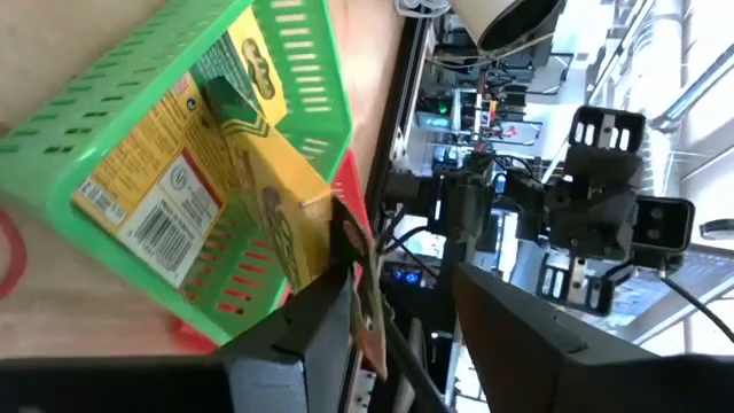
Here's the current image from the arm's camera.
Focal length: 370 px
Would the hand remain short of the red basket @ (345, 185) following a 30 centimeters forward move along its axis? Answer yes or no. No.
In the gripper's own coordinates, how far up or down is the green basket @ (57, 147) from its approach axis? 3.9 centimeters up.
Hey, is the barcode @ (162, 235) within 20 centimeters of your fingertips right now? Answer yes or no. Yes.
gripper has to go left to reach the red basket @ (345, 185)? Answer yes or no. Yes.
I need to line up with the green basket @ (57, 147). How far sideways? 8.9 centimeters left.
